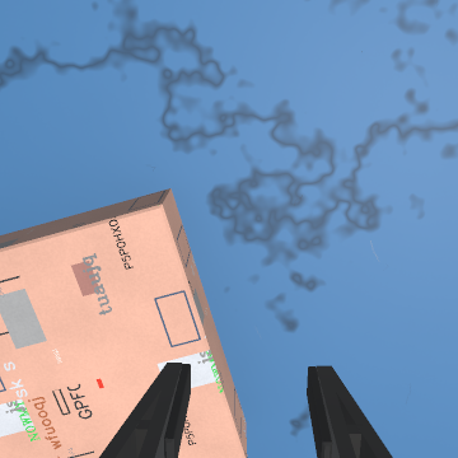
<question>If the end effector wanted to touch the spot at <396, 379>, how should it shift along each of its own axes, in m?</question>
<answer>0.054m to the right; 0.035m down; 0.057m forward.</answer>
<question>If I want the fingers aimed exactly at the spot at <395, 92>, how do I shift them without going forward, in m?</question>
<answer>0.045m to the right; 0.067m up.</answer>
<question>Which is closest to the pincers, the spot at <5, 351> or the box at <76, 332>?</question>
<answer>The box at <76, 332>.</answer>
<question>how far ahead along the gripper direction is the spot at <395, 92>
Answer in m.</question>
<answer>0.057m.</answer>
